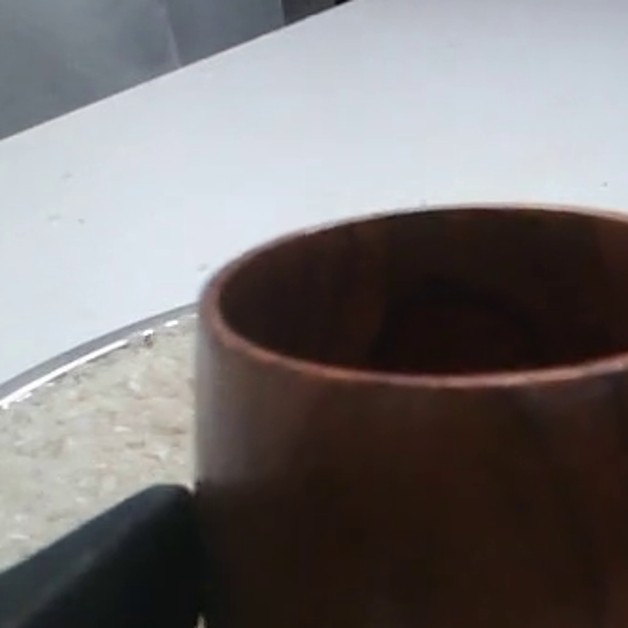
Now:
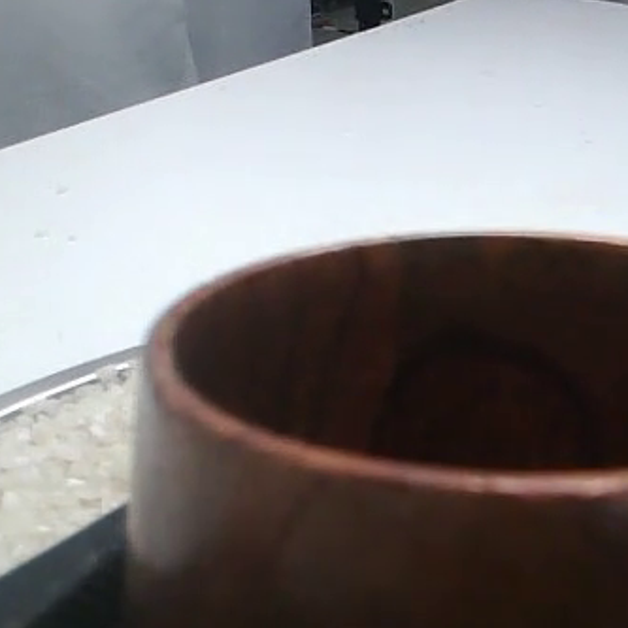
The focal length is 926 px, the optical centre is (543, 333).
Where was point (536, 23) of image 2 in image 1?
out of view
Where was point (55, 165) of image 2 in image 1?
[58, 153]
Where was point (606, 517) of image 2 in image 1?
[522, 392]
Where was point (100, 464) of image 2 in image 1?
[141, 414]
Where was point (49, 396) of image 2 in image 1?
[89, 360]
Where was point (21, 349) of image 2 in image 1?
[49, 325]
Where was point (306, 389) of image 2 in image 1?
[314, 332]
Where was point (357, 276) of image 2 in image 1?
[348, 242]
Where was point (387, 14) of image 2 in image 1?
out of view
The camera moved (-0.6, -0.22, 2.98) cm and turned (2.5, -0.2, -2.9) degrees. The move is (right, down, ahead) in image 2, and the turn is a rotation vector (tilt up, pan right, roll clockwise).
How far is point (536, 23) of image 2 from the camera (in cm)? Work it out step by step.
Same point in image 1: out of view, so can't triangulate
Estimated depth ~ 65.7 cm
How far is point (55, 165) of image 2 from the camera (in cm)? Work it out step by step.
Same point in image 1: (58, 153)
Lens distortion: too large to triangulate
Estimated depth ~ 39.8 cm
